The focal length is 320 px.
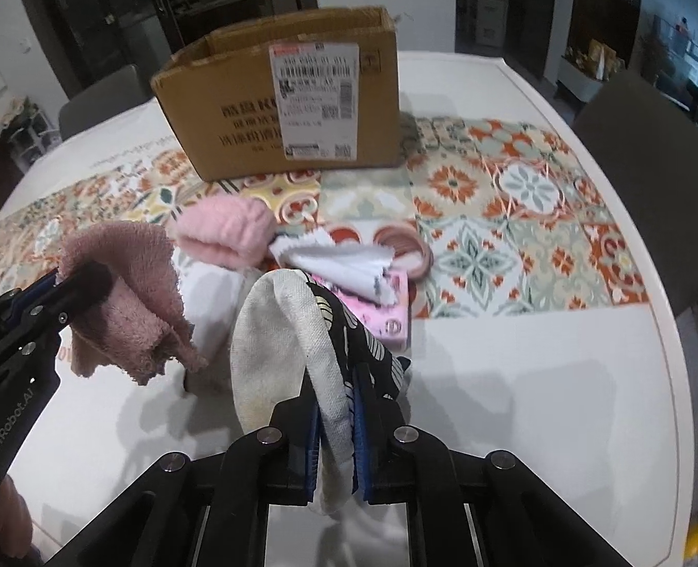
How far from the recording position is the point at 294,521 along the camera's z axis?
163 millimetres

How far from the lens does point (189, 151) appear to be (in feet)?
0.971

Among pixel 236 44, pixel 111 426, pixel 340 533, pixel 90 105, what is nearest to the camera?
pixel 340 533

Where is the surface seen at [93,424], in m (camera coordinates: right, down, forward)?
(-0.231, 0.128, 0.198)

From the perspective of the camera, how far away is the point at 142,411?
0.673 ft

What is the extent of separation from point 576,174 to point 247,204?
1.229 ft

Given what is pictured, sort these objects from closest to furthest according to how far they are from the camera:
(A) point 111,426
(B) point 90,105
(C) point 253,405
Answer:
1. (C) point 253,405
2. (A) point 111,426
3. (B) point 90,105

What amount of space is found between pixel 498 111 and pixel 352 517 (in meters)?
0.500

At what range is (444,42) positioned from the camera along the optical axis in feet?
3.518

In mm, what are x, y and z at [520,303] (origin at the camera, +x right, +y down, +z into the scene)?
(136, 15, 227)

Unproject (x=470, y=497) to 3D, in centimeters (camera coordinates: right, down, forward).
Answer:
(3.0, 5.1, 6.0)

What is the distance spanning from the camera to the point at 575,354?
0.199 meters

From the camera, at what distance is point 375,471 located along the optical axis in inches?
2.52

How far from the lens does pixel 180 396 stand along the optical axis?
21.1cm

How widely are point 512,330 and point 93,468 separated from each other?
0.373m

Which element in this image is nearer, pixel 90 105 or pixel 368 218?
pixel 368 218

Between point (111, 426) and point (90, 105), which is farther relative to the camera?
point (90, 105)

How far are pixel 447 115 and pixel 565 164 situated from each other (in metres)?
0.169

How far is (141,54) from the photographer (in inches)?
43.34

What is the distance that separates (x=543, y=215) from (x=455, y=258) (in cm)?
11.7

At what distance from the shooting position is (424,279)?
24.6 cm

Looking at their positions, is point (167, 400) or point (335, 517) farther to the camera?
point (167, 400)

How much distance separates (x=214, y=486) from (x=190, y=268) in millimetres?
253
